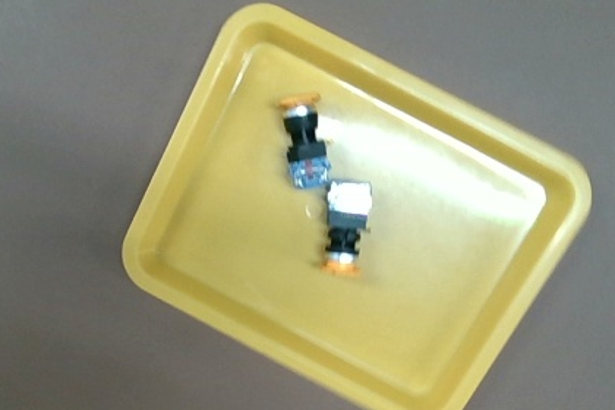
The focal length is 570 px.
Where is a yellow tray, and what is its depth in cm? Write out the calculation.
Position in the image: (479, 207)
Opposite edges: (174, 131), (524, 311)
Apparent span = sqrt((524 - 174)^2 + (311 - 131)^2) = 394 px
Real span ≈ 33.1 cm
Depth = focal length * real span / apparent span = 570 * 33.1 / 394 = 47.9 cm
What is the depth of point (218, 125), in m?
0.499
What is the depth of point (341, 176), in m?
0.495
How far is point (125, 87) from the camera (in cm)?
50.3
